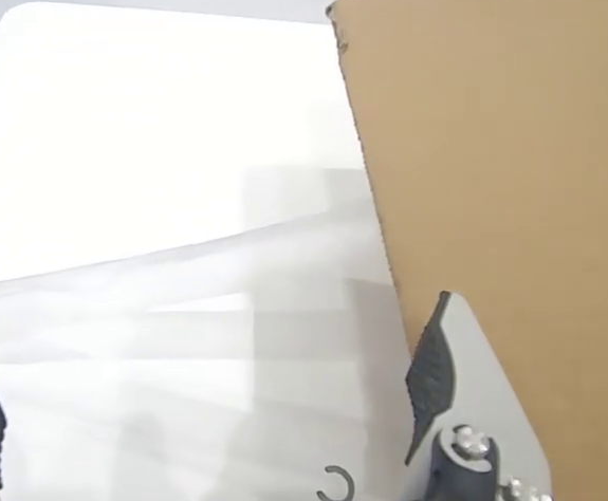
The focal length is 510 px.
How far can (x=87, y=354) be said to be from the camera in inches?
9.38

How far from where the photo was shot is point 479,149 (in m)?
0.182

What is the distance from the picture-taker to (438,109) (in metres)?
0.196

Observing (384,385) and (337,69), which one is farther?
(337,69)

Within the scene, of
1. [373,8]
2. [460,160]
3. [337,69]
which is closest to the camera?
[460,160]

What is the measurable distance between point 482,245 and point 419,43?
10.5cm

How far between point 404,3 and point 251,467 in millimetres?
220

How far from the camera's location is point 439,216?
6.56 inches

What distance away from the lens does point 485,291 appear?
14.7cm

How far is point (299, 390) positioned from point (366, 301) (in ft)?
0.231

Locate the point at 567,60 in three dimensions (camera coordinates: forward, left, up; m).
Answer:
(0.205, -0.094, 0.068)

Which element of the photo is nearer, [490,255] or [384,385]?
[490,255]

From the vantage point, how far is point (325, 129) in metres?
0.391

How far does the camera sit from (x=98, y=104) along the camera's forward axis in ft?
1.180

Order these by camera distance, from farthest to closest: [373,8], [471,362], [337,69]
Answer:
[337,69] → [373,8] → [471,362]

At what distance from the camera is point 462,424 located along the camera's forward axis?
0.092 metres

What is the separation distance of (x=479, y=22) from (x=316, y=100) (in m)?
0.197

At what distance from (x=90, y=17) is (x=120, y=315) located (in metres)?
0.310

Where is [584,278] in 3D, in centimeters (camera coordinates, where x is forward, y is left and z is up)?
(14.7, -7.2, -0.8)

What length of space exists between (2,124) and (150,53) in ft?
0.461

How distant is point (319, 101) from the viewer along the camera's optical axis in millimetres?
411

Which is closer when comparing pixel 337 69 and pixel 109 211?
pixel 109 211

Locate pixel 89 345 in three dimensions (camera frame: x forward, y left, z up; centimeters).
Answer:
(24.2, 10.8, -4.9)
